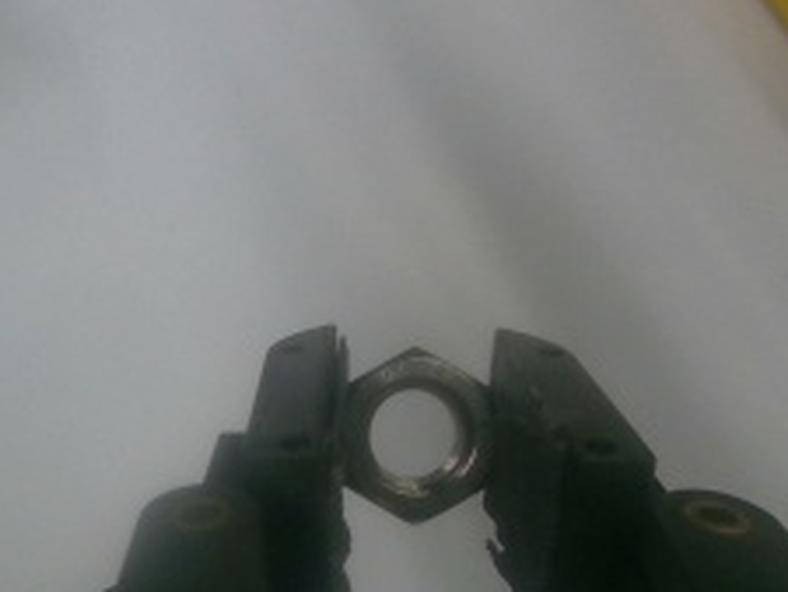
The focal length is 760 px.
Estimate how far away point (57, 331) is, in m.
0.215
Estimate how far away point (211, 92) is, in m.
0.229
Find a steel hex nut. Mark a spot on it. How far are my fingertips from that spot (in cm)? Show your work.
Where the fingertips would meet: at (398, 397), depth ≈ 11.2 cm
Steel hex nut: at (411, 499), depth ≈ 9.1 cm
Ahead = object depth - fingertip depth = 9.1 - 11.2 = -2.1 cm
Right of the fingertips ≈ 0.0 cm
Down from the fingertips ≈ 1.1 cm
Straight-line distance = √(ahead² + right² + down²) = √((-2.1)² + 0.0² + 1.1²) = 2.4 cm
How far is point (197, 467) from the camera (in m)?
0.209
